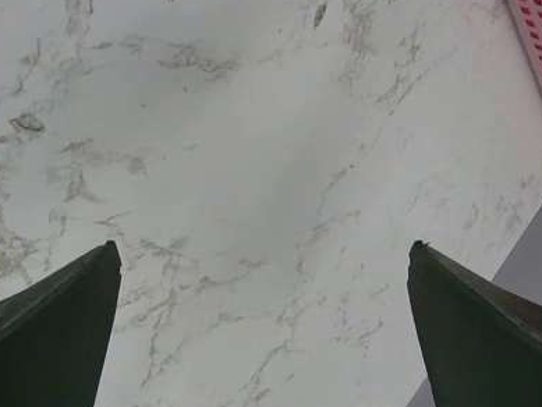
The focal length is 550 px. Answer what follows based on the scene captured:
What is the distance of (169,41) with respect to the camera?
0.24m

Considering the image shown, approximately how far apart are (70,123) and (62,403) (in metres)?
0.14

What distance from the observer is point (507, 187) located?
41.4cm

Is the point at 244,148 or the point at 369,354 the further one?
the point at 369,354

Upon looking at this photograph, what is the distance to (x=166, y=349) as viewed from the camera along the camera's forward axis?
0.958 ft

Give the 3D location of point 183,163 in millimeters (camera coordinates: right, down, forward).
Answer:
(-42, -19, 262)

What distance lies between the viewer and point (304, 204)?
1.019 feet

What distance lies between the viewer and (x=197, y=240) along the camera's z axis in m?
0.28

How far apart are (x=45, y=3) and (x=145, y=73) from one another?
0.05m

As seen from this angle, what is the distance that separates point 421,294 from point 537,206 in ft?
1.17

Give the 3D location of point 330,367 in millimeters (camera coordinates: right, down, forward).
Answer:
(40, 109, 369)

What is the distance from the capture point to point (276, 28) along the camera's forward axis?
0.27 metres

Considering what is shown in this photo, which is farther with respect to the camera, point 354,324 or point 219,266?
point 354,324

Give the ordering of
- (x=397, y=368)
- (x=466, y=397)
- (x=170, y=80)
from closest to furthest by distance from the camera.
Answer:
(x=466, y=397) → (x=170, y=80) → (x=397, y=368)

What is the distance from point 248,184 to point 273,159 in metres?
0.02

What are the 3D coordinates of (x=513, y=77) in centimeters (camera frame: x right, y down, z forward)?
(16.9, -8.8, 37.5)

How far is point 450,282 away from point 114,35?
0.572 feet

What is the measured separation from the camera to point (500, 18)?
0.35 meters

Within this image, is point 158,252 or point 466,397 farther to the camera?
point 158,252

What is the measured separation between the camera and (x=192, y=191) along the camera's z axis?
0.27m

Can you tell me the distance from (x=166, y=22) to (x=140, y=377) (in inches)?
7.06

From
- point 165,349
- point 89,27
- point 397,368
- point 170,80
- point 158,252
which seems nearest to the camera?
point 89,27

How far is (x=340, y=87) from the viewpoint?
0.30 metres
